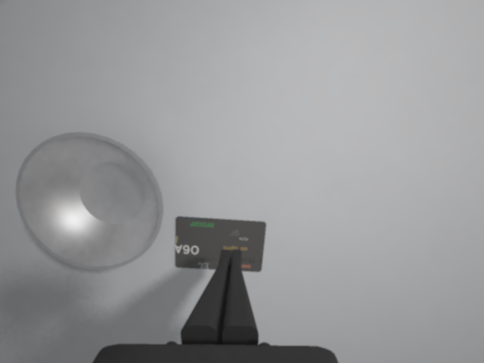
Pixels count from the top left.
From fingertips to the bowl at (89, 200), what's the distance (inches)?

That's about 5.6 inches.

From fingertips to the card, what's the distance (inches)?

That's about 2.3 inches.

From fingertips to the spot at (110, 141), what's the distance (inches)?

That's about 4.8 inches.

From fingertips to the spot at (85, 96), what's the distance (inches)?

That's about 7.1 inches.

